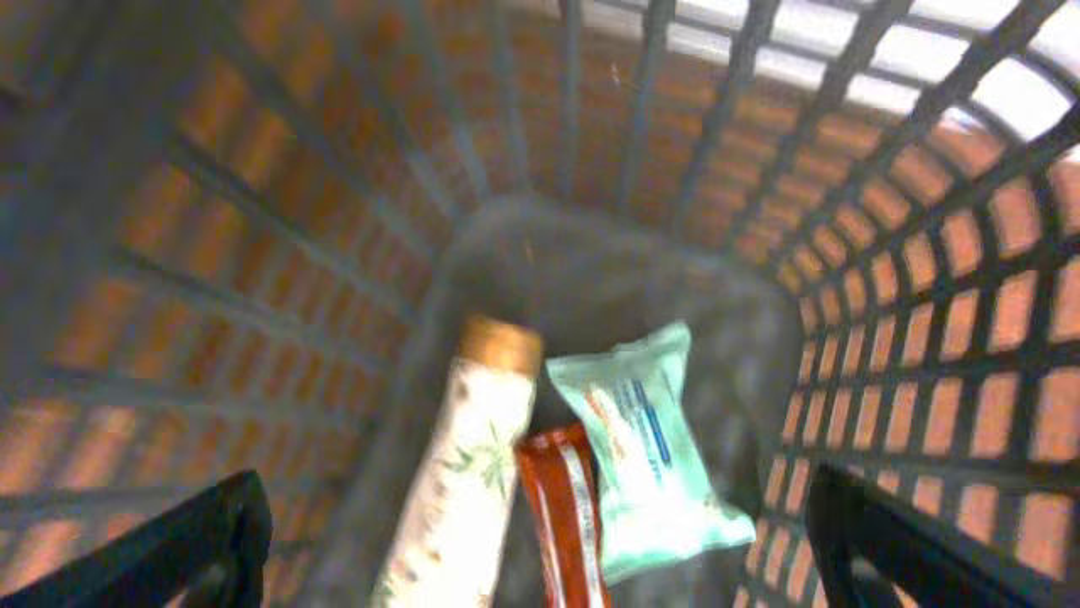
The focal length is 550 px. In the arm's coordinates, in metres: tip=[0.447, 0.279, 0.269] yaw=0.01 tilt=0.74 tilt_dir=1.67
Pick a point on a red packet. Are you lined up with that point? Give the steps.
Red packet: at (566, 505)
Going straight down, the gripper lands at: (569, 475)
Gap right in the picture: about -0.002 m
Gap up in the picture: about -0.016 m
Picture right, in the arm's axes = (cos(yaw), sin(yaw)) = (cos(0.01), sin(0.01)) = (1.000, 0.010)
Picture up, in the arm's axes = (-sin(yaw), cos(yaw)) = (-0.010, 1.000)
Move = gap right * picture right + gap up * picture up = -0.002 * (1.000, 0.010) + (-0.016) * (-0.010, 1.000) = (-0.002, -0.016) m
New position = tip + move = (0.447, 0.279) + (-0.002, -0.016) = (0.445, 0.263) m
Length of the move = sqrt((-0.002)^2 + (-0.016)^2) = 0.016 m
Lined up (within 0.02 m)? 0.016 < 0.02, so yes
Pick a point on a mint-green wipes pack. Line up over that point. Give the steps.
Mint-green wipes pack: at (650, 448)
Going straight down, the gripper lands at: (569, 475)
Gap right in the picture: about 0.044 m
Gap up in the picture: about 0.015 m
Picture right, in the arm's axes = (cos(yaw), sin(yaw)) = (cos(0.01), sin(0.01)) = (1.000, 0.010)
Picture up, in the arm's axes = (-sin(yaw), cos(yaw)) = (-0.010, 1.000)
Move = gap right * picture right + gap up * picture up = 0.044 * (1.000, 0.010) + 0.015 * (-0.010, 1.000) = (0.044, 0.015) m
New position = tip + move = (0.447, 0.279) + (0.044, 0.015) = (0.491, 0.294) m
Length of the move = sqrt(0.044^2 + 0.015^2) = 0.046 m
Lined up before the move (within 0.02 m)? 0.046 >= 0.02, so no
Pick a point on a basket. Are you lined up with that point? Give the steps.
Basket: at (253, 254)
Going straight down, the gripper lands at: (569, 475)
Gap right in the picture: about -0.114 m
Gap up in the picture: about 0.080 m
Picture right, in the arm's axes = (cos(yaw), sin(yaw)) = (cos(0.01), sin(0.01)) = (1.000, 0.010)
Picture up, in the arm's axes = (-sin(yaw), cos(yaw)) = (-0.010, 1.000)
Move = gap right * picture right + gap up * picture up = -0.114 * (1.000, 0.010) + 0.080 * (-0.010, 1.000) = (-0.115, 0.079) m
New position = tip + move = (0.447, 0.279) + (-0.115, 0.079) = (0.332, 0.358) m
Length of the move = sqrt((-0.115)^2 + 0.079^2) = 0.140 m
Lined up (within 0.02 m)? 0.140 >= 0.02, so no
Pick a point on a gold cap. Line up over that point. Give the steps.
Gold cap: at (502, 345)
Going straight down, the gripper lands at: (569, 475)
Gap right in the picture: about -0.037 m
Gap up in the picture: about 0.070 m
Picture right, in the arm's axes = (cos(yaw), sin(yaw)) = (cos(0.01), sin(0.01)) = (1.000, 0.010)
Picture up, in the arm's axes = (-sin(yaw), cos(yaw)) = (-0.010, 1.000)
Move = gap right * picture right + gap up * picture up = -0.037 * (1.000, 0.010) + 0.070 * (-0.010, 1.000) = (-0.038, 0.070) m
New position = tip + move = (0.447, 0.279) + (-0.038, 0.070) = (0.409, 0.349) m
Length of the move = sqrt((-0.038)^2 + 0.070^2) = 0.080 m
Lined up before the move (within 0.02 m)? 0.080 >= 0.02, so no
